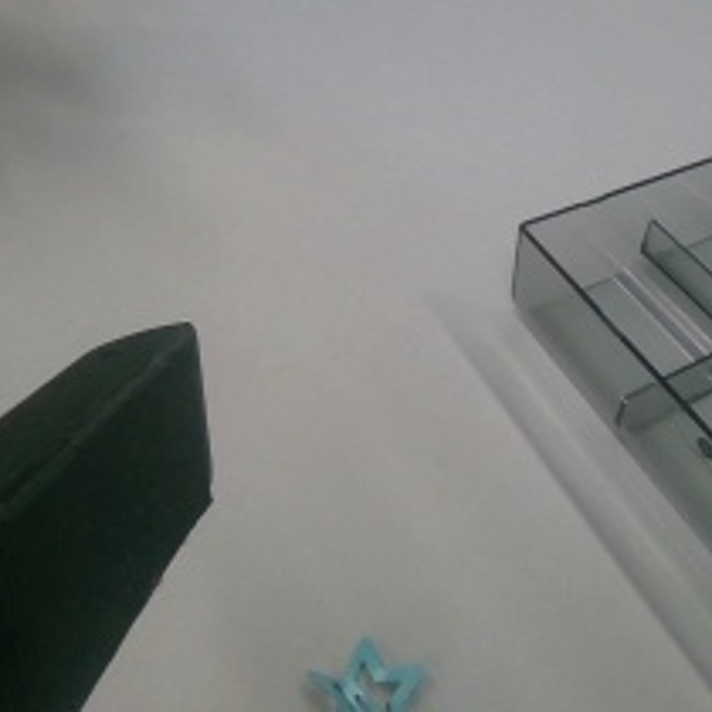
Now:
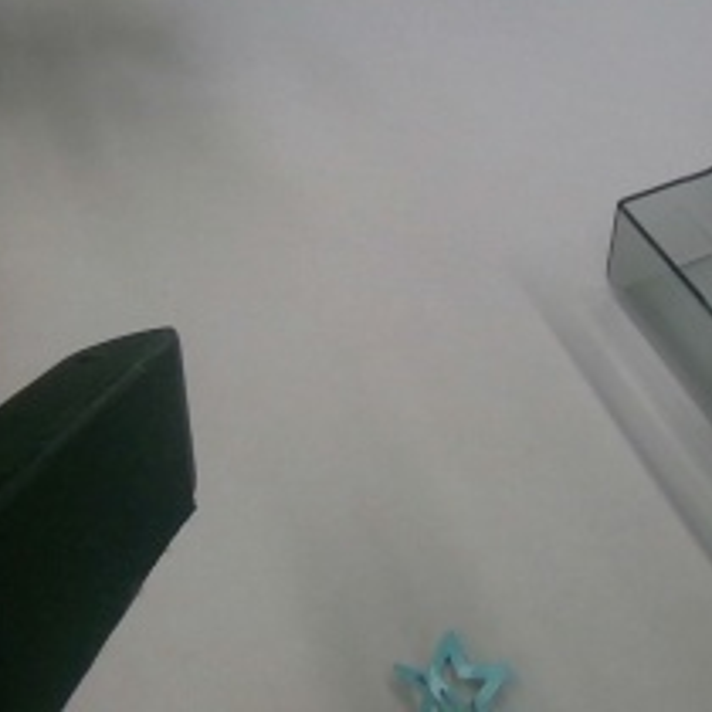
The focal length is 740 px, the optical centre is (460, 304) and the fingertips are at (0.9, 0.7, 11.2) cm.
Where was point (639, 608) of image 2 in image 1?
[547, 605]
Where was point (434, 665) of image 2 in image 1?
[350, 672]
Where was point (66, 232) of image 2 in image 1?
out of view
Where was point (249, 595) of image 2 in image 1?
[159, 612]
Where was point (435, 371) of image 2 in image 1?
[348, 388]
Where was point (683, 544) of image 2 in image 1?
[588, 544]
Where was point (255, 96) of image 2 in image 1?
[165, 127]
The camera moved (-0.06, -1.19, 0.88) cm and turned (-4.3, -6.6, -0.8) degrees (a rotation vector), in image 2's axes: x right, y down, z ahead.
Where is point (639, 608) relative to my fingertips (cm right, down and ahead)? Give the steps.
In image 1: (547, 605)
Lens distortion: small
Without the rotation = (547, 605) rotated by (4.3, 6.6, 0.8) degrees = (628, 549)
Disparity in y = 549 - 608 = -59 px
Pixels from centre = 549 - 304 = 245 px
Depth = (focal length * move down - pixels from centre * move ahead) / disparity = (740 * (-1.19) - 245 * 0.88) / (-59) = (-880.6 - 215.6) / (-59) = -1096.2 / (-59) = 18.6 cm
Right of the camera = (x - centre x) * depth / focal length = (639 - 460) * 18.6 / 740 = 4.5 cm
Down from the camera = (y - centre y) * depth / focal length = (608 - 304) * 18.6 / 740 = 7.6 cm
From the fingertips = (right, down, depth) - fingertips = (4.5, 7.6, 18.6) - (0.9, 0.7, 11.2) = (3.6, 6.9, 7.4) cm
Between the fingers? no
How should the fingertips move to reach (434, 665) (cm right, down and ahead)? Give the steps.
In image 1: (350, 672)
Lens distortion: small
Without the rotation = (350, 672) rotated by (4.3, 6.6, 0.8) degrees = (434, 601)
Disparity in y = 601 - 665 = -64 px
Pixels from centre = 601 - 304 = 297 px
Depth = (focal length * move down - pixels from centre * move ahead) / disparity = (740 * (-1.19) - 297 * 0.88) / (-64) = (-880.6 - 261.36) / (-64) = -1141.96 / (-64) = 17.8 cm
Right of the camera = (x - centre x) * depth / focal length = (434 - 460) * 17.8 / 740 = -0.6 cm
Down from the camera = (y - centre y) * depth / focal length = (665 - 304) * 17.8 / 740 = 8.7 cm
From the fingertips = (right, down, depth) - fingertips = (-0.6, 8.7, 17.8) - (0.9, 0.7, 11.2) = (-1.5, 8.0, 6.6) cm
Between the fingers? no
